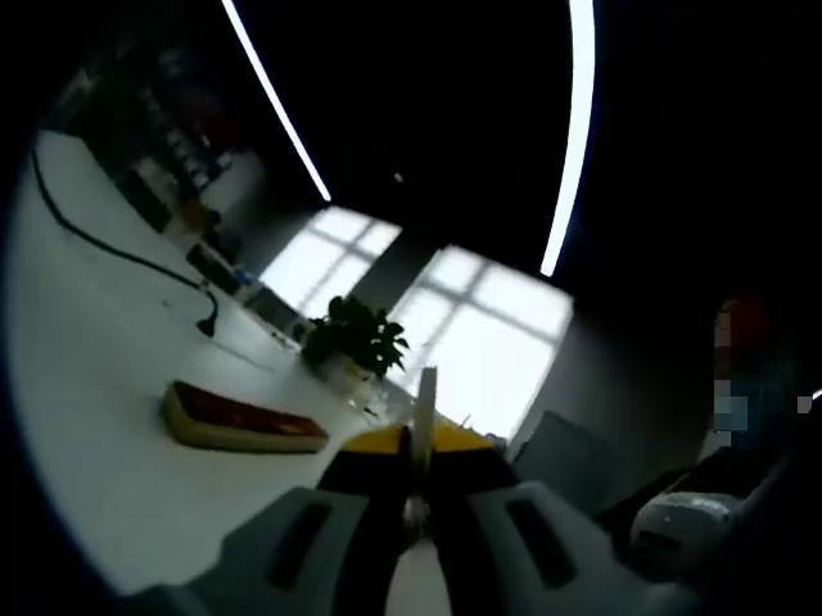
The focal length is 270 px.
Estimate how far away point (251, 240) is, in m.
4.115
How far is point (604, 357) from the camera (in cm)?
231.3
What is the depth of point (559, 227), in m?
1.912
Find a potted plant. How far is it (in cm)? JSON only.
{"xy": [352, 345], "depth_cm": 98.7}
